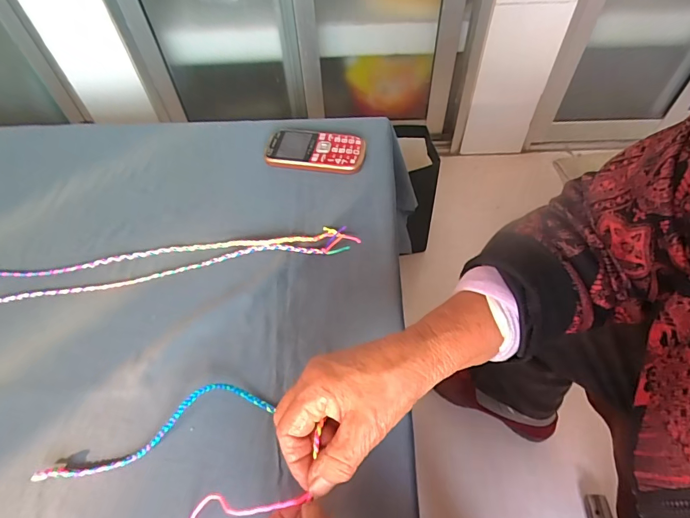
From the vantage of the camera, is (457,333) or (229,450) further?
(229,450)

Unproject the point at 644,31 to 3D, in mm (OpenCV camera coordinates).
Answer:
(778, -591, 1040)

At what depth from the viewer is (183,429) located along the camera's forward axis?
0.341 m

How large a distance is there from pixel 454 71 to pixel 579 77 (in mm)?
334

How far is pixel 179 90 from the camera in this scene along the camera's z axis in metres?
1.080

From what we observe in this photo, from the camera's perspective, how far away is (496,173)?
1.272m

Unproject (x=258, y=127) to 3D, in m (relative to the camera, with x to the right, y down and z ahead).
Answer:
(-0.127, -0.194, 0.588)

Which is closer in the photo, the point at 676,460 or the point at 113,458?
the point at 676,460

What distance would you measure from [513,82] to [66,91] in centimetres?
124.0

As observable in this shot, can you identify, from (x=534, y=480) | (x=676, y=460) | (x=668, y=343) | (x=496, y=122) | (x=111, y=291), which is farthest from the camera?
(x=496, y=122)

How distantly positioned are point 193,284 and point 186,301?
0.067 ft

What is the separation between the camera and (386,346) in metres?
0.265

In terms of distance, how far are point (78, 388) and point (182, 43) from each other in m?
1.000

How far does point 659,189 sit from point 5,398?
1.786 ft

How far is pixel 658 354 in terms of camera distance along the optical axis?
0.875 ft

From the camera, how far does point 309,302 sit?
409 millimetres

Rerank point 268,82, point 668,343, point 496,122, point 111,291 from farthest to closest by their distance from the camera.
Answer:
point 496,122 → point 268,82 → point 111,291 → point 668,343

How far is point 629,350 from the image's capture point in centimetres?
37.7

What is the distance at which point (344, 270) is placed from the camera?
42.5 centimetres

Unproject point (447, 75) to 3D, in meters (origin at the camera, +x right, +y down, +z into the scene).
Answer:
(0.297, -0.531, 1.159)

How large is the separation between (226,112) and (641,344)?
3.634 ft

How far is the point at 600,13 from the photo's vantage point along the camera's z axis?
3.211 ft
